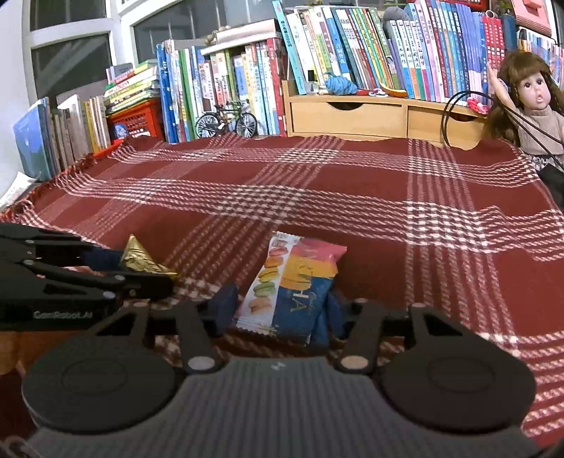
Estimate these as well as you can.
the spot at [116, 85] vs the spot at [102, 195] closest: the spot at [102, 195]
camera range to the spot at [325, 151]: 42.2 cm
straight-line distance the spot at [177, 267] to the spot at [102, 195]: 29.1 cm
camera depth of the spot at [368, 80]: 48.5 cm
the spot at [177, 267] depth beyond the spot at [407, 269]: 3.2 cm
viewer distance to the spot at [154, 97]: 59.8 cm
